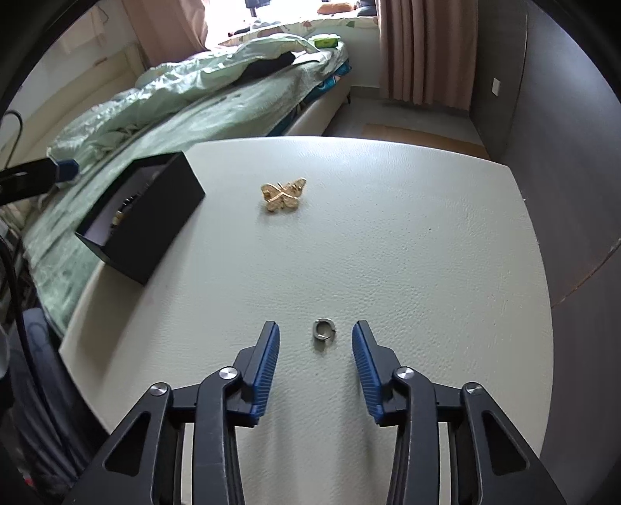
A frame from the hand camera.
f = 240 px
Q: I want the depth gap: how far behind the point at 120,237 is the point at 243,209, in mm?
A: 63 mm
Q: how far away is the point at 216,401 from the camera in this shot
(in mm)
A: 63 mm
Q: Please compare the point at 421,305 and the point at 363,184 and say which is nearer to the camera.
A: the point at 421,305
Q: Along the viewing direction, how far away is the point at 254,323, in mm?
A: 143 mm
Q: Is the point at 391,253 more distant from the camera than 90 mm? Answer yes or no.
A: yes
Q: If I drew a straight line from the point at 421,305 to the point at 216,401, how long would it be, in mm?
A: 119 mm
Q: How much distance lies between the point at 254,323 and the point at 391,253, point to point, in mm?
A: 100 mm
